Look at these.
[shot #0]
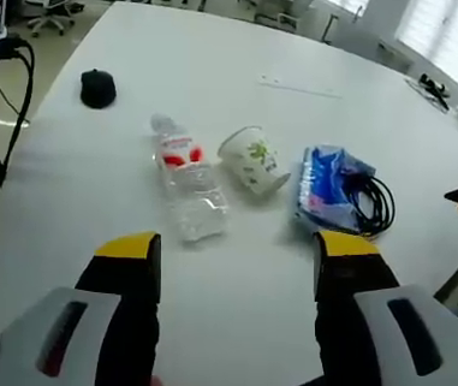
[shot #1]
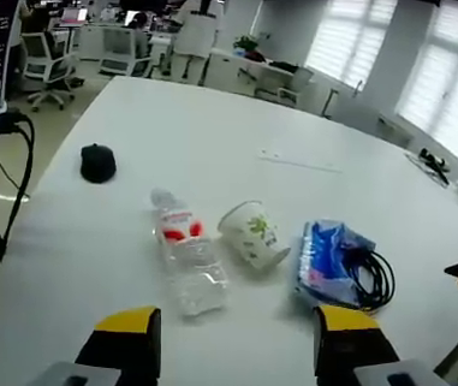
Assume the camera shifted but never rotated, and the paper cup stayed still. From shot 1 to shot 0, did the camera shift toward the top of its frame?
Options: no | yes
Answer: no
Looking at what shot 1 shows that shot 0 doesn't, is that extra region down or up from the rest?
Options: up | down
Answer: up
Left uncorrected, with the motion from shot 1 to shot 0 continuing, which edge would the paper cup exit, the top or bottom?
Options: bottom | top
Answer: top
